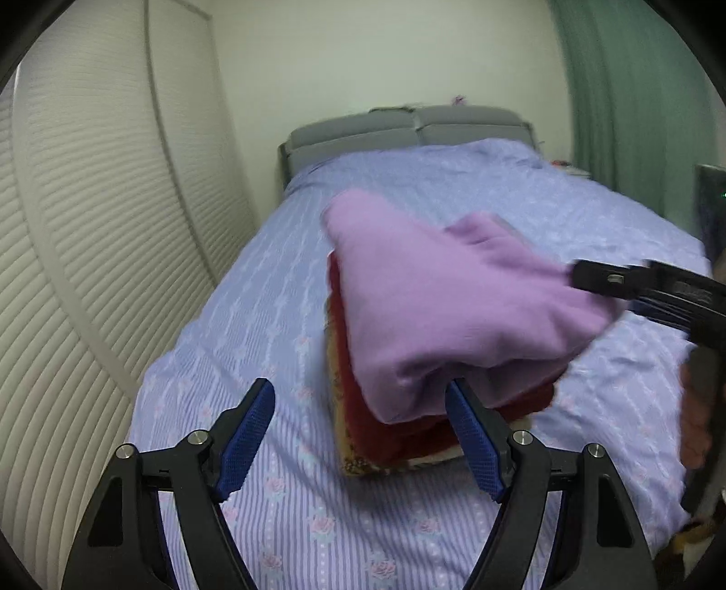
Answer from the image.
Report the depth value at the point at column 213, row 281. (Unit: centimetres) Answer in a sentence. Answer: The point at column 213, row 281 has a depth from the camera of 143.4 cm.
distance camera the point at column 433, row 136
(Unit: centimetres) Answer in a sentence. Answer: The point at column 433, row 136 is at a depth of 160.4 cm.
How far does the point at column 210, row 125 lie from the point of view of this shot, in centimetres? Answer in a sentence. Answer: The camera sees the point at column 210, row 125 at a depth of 141.9 cm.
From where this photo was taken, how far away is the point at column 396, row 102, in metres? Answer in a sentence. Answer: From the lens, the point at column 396, row 102 is about 1.716 m away.
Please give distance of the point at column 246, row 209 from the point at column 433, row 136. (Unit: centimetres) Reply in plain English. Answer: Straight-line distance, the point at column 246, row 209 to the point at column 433, row 136: 145.4 cm.
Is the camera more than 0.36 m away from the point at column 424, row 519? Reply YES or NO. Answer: NO
